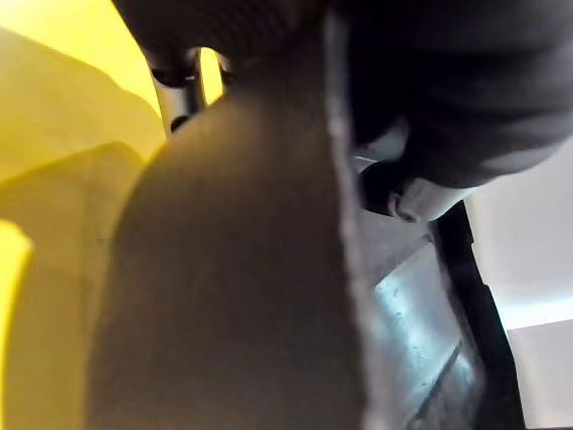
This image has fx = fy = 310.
[request] How far away does the point at [258, 148] sit from the point where this was shot? Round it. Tell me briefly.
[reply] In this image, the depth of the point at [258, 148] is roughly 6 cm.
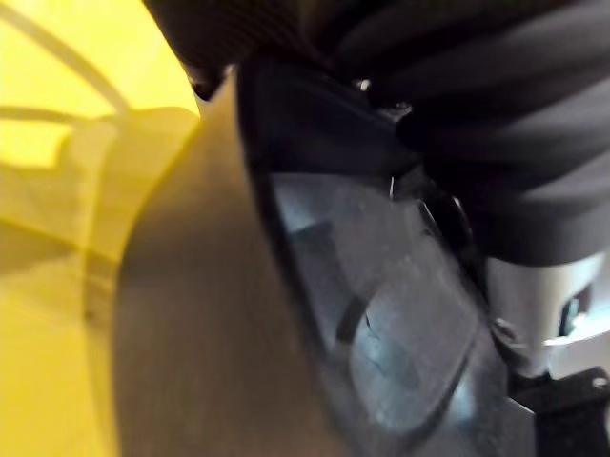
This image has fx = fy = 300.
[request] How far away does the point at [511, 226] sit from the point where this was shot? Round it. Tell me briefly.
[reply] In this image, the depth of the point at [511, 226] is roughly 5 cm.
